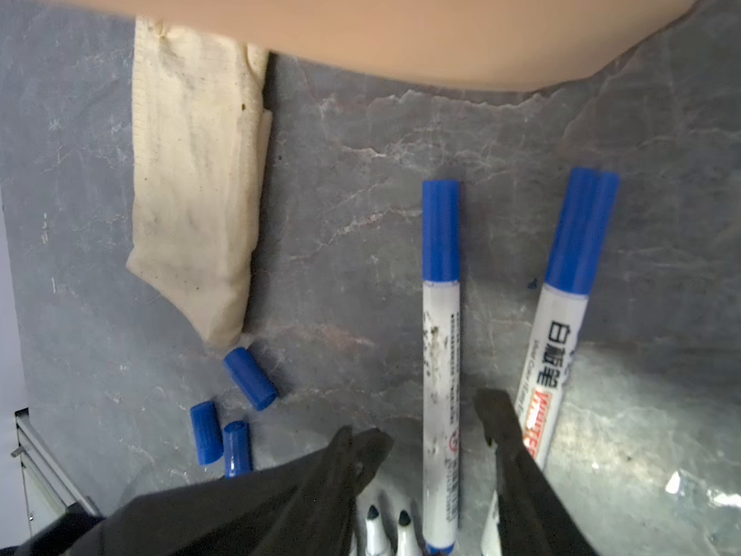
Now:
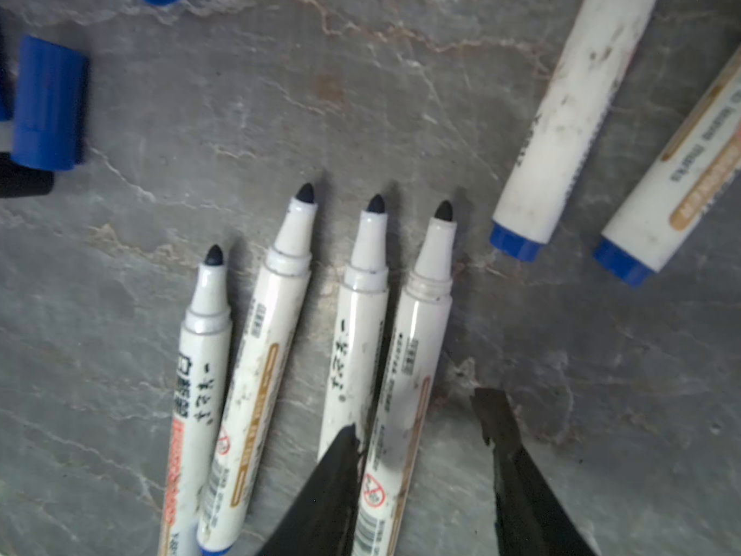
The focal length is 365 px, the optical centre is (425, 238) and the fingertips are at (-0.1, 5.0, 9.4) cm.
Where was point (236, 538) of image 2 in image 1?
out of view
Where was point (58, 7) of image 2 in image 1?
[235, 401]
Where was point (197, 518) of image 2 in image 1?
out of view
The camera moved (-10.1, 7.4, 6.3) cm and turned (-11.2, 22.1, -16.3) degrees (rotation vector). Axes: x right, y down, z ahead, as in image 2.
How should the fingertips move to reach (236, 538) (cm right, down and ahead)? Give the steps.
Same point in image 1: out of view, so can't triangulate
Estimated depth ≈ 12.5 cm
Right of the camera ≈ -6.5 cm
Down from the camera ≈ 9.7 cm
Offset = (right, down, depth) − fingertips = (-6.5, 9.7, 12.5) − (-0.1, 5.0, 9.4) = (-6.4, 4.7, 3.1) cm
Between the fingers? no
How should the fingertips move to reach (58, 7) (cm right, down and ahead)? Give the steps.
Same point in image 1: (235, 401)
Lens distortion: small, but non-square pixels can throw off triangulation
Estimated depth ≈ 11.0 cm
Right of the camera ≈ -11.1 cm
Down from the camera ≈ -6.5 cm
Offset = (right, down, depth) − fingertips = (-11.1, -6.5, 11.0) − (-0.1, 5.0, 9.4) = (-11.0, -11.5, 1.6) cm
Between the fingers? no
